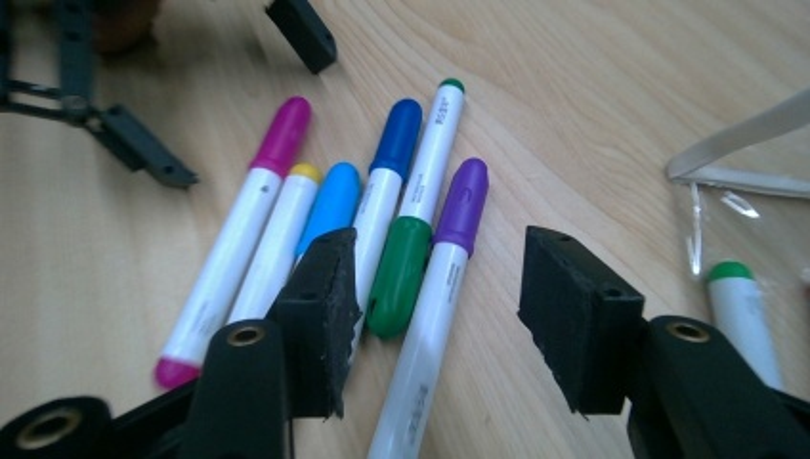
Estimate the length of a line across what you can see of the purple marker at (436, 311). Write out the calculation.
Physical span ≈ 1.4 cm
Edge pixels: (415, 306), (452, 316)
Span in pixels = √((452 − 415)² + (316 − 306)²) = 38 px
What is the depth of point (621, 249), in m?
0.181
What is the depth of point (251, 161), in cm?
17.6
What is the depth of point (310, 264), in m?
0.084
